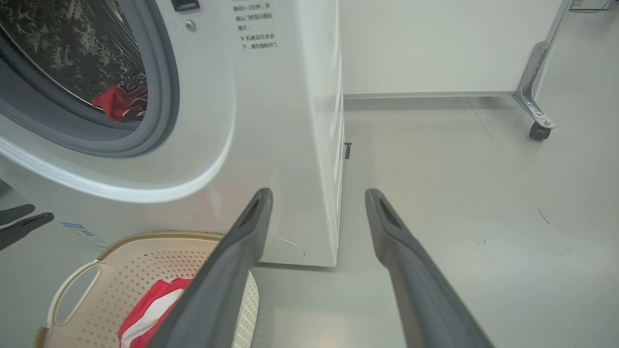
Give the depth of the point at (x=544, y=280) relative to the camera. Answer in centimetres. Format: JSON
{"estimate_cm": 38.9}

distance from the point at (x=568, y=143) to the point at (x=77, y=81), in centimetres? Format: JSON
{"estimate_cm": 110.8}

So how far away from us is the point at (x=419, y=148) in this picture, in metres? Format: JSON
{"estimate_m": 0.671}

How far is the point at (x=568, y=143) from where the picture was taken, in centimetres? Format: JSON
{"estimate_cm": 60.7}

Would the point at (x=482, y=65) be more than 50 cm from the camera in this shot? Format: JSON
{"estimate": true}

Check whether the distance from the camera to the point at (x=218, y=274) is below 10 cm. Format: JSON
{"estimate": true}

